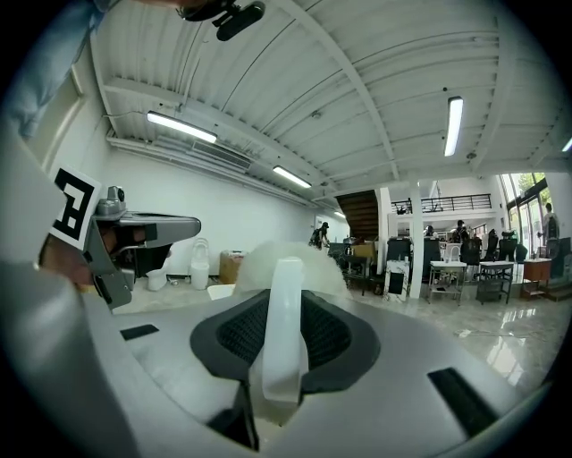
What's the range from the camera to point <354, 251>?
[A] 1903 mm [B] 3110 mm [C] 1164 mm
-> [B] 3110 mm
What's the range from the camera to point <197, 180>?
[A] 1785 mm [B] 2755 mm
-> [B] 2755 mm
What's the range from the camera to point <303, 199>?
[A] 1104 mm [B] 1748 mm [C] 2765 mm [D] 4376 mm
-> [D] 4376 mm
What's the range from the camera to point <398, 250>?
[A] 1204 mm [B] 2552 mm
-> [B] 2552 mm
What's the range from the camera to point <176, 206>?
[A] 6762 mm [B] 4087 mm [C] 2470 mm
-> [C] 2470 mm
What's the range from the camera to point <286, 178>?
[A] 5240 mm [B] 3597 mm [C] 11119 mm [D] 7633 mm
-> [B] 3597 mm
